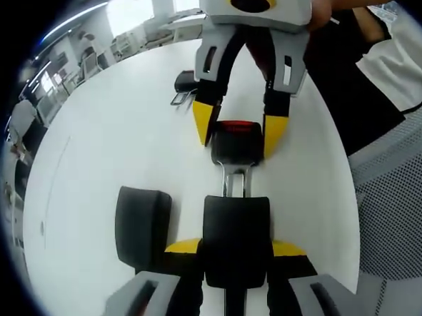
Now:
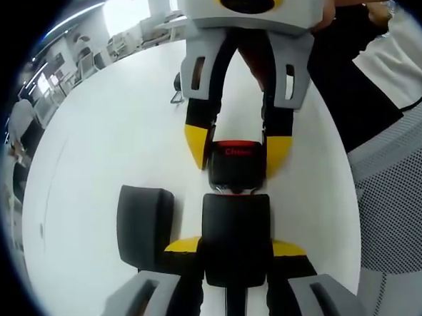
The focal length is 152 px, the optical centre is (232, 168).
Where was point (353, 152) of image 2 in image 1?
[354, 155]
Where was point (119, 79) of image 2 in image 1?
[121, 79]
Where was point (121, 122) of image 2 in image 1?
[122, 122]
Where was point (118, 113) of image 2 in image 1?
[120, 113]
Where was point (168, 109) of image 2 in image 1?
[169, 110]
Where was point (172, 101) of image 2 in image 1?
[172, 103]
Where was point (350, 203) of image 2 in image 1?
[350, 208]
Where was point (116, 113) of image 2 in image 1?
[117, 114]
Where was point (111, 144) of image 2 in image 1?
[111, 144]
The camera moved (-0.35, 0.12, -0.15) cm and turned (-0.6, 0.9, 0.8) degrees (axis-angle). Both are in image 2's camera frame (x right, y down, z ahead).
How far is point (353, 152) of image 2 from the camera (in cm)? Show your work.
Match in image 1: (354, 155)
Lens distortion: too large to triangulate
Estimated depth ≈ 15.6 cm
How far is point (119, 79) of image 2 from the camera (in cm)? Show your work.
Match in image 1: (121, 79)
Lens distortion: too large to triangulate
Estimated depth ≈ 25.1 cm
